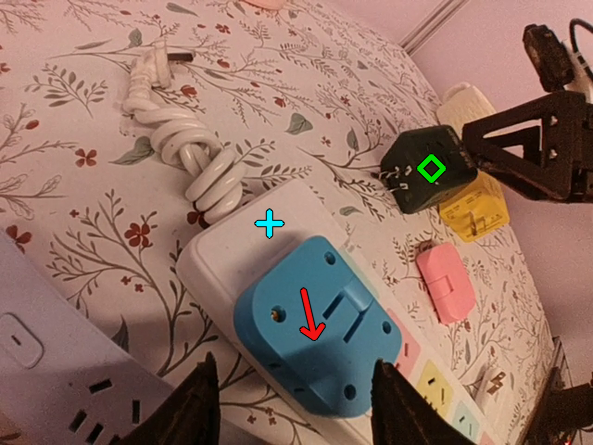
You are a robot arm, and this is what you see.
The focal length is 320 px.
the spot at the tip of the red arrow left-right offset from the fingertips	Right by 0.7 centimetres.
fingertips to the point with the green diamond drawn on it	Right by 11.1 centimetres, then up by 2.1 centimetres, then forward by 17.1 centimetres.
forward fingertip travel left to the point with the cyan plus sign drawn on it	6.2 centimetres.
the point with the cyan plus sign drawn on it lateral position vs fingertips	Left by 1.1 centimetres.
